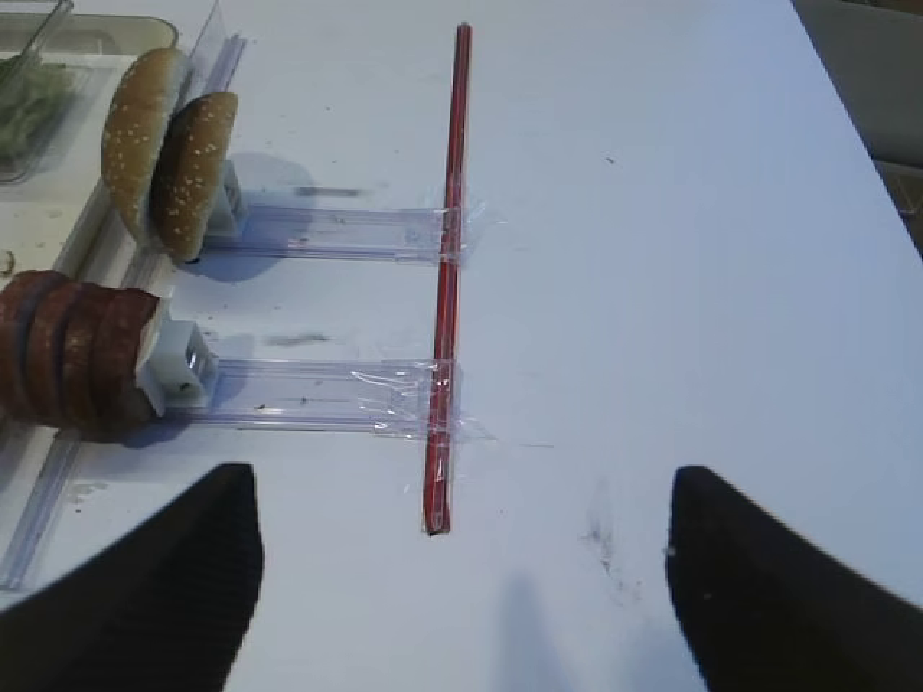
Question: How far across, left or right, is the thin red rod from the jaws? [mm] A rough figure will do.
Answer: left by 6

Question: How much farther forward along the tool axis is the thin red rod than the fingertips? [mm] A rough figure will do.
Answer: 270

